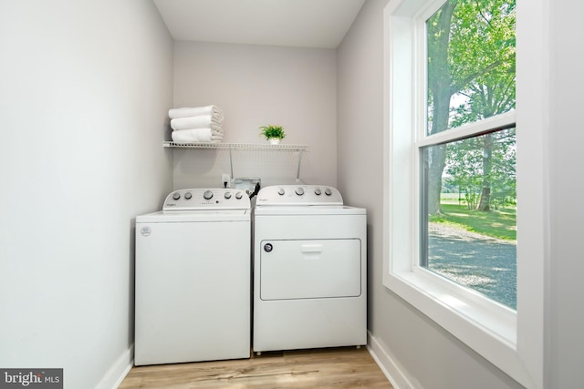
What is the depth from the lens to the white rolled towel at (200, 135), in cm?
213.5
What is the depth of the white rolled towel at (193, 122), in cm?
213.1
